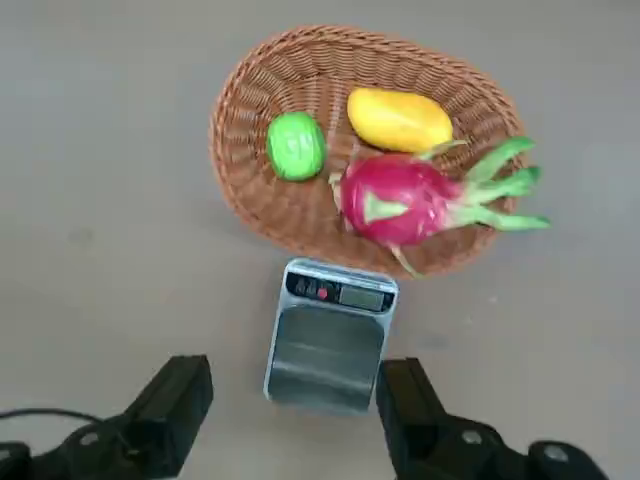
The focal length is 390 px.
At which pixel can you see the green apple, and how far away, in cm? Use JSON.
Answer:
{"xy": [296, 145], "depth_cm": 40.7}

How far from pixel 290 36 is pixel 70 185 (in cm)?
34.7

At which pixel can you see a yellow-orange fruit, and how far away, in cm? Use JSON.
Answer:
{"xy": [397, 120], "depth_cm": 41.0}

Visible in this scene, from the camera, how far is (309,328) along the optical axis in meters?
0.51

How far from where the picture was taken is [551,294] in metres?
0.51

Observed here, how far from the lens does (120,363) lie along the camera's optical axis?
54.8 cm

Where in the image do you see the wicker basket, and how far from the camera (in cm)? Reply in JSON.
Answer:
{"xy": [250, 131], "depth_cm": 46.6}

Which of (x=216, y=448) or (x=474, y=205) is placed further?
(x=216, y=448)

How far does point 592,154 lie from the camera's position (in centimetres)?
47.7

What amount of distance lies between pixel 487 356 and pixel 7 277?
671 millimetres

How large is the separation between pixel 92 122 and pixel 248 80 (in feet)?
0.74

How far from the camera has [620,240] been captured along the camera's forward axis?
1.624 ft

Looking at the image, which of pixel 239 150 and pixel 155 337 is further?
pixel 155 337

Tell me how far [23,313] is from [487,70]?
2.283ft

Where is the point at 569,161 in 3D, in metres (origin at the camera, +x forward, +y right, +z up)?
(0.479, 0.308, 0.103)

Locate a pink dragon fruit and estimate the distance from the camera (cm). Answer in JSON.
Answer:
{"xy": [399, 200], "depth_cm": 37.0}

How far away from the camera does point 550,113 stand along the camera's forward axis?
0.47 m

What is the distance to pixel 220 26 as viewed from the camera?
463mm

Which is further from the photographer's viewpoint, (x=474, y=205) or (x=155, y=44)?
(x=155, y=44)

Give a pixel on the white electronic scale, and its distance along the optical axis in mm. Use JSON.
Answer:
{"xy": [330, 338], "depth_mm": 507}

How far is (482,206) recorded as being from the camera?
0.40 m

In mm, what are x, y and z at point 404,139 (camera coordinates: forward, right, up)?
(416, 88, 113)
